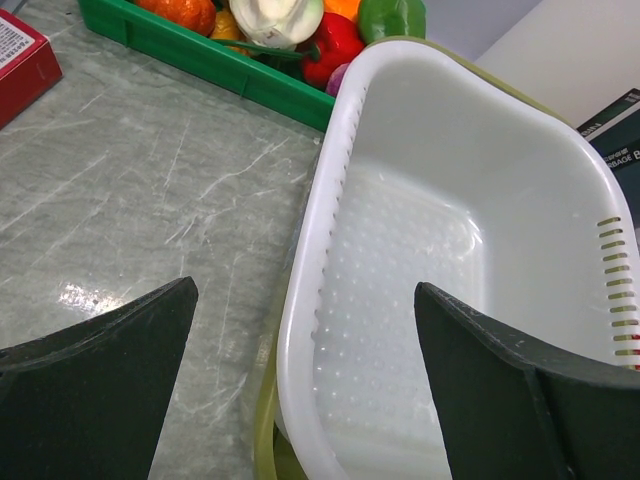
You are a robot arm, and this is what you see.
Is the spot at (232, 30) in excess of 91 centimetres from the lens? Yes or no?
No.

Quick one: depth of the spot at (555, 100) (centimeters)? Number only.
43.6

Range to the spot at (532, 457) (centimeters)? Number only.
6.9

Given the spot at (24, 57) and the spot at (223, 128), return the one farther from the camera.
spot at (223, 128)

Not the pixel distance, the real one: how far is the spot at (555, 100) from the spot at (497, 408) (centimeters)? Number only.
46.6

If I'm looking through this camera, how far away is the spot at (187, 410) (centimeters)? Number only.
32.5

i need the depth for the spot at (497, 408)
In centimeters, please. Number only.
8.0

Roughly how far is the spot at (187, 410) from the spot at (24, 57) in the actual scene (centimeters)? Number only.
32.7

